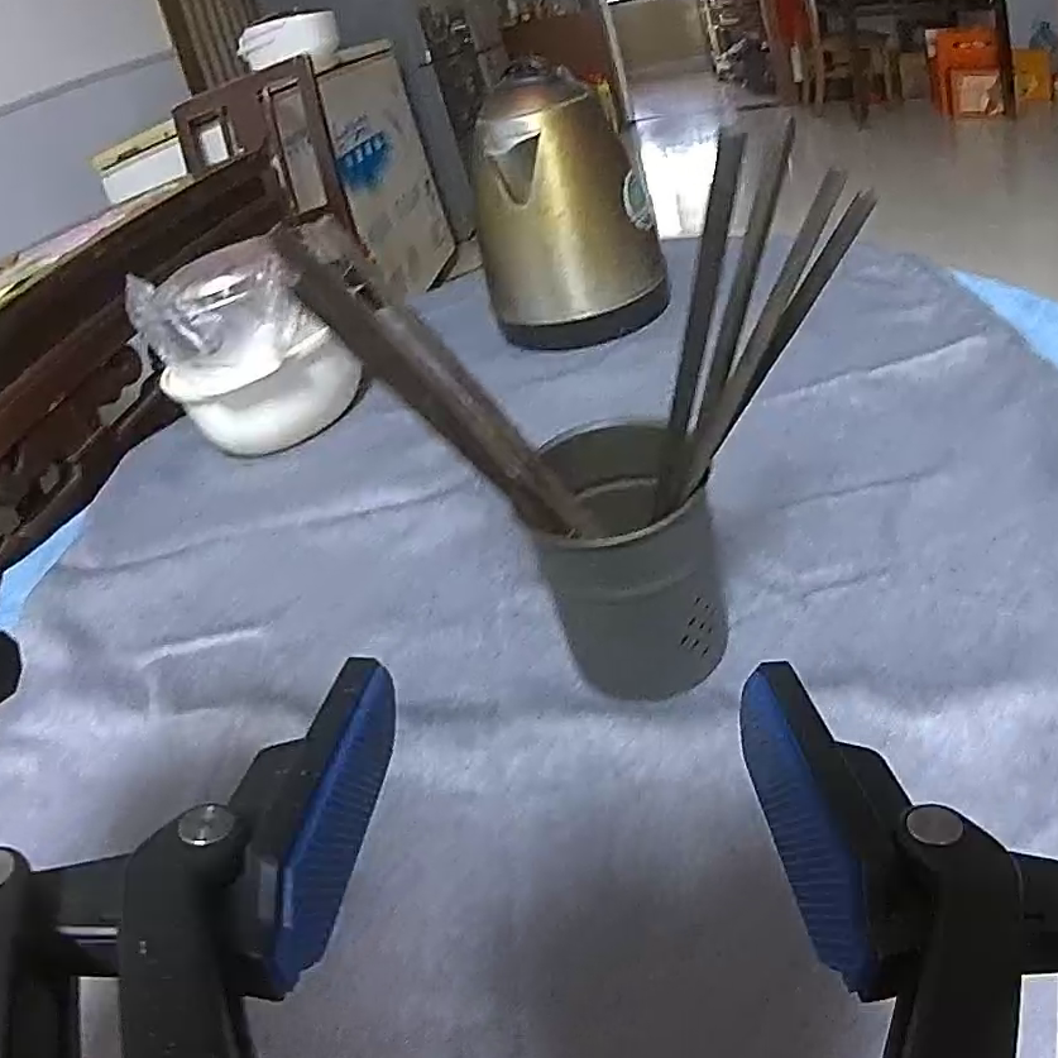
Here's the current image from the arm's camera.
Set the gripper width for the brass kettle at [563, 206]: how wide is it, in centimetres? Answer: around 13.8 centimetres
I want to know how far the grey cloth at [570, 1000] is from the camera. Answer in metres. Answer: around 0.228 metres
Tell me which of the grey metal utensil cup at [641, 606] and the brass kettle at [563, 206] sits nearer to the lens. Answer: the grey metal utensil cup
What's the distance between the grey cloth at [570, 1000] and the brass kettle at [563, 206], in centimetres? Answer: around 52.2 centimetres
